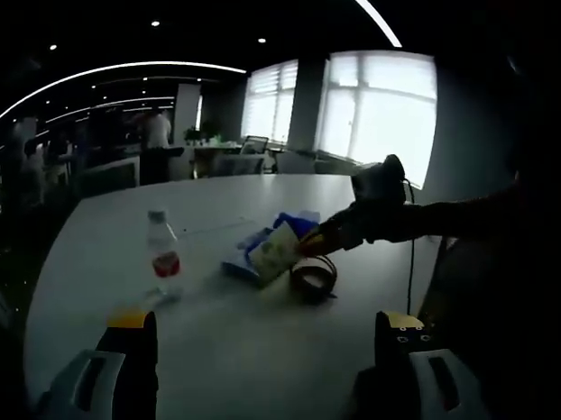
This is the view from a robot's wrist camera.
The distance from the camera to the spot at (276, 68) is 346.0 centimeters.
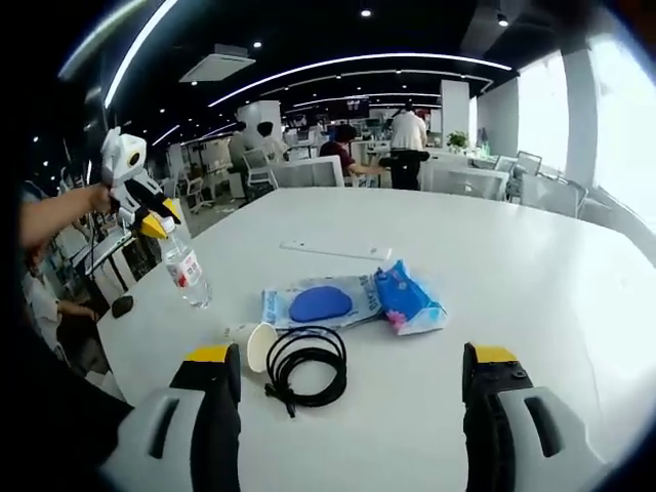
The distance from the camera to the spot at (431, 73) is 366.1 centimeters.
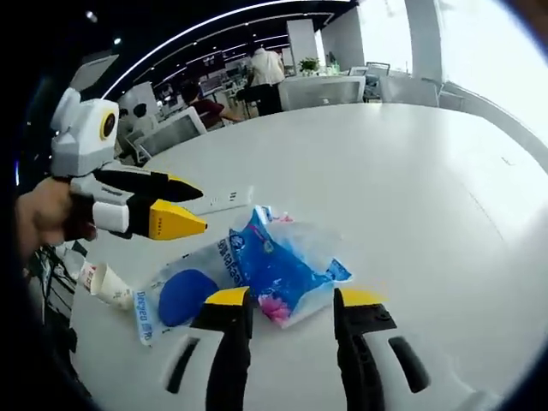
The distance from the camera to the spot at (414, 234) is 22.7 centimeters.
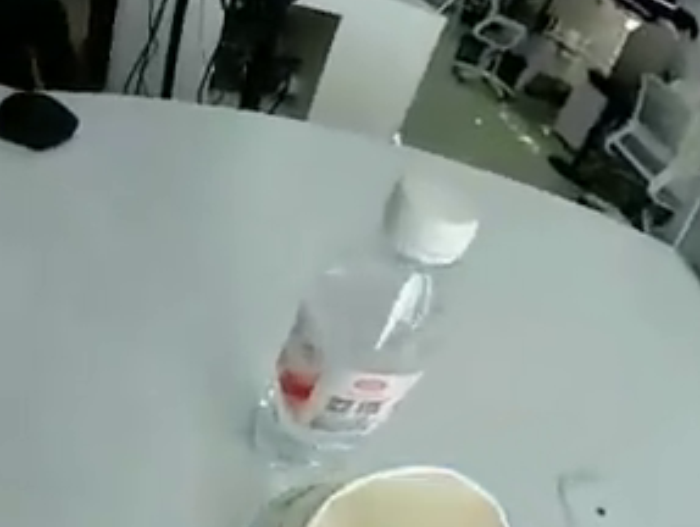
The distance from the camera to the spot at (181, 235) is 39.6 centimeters.
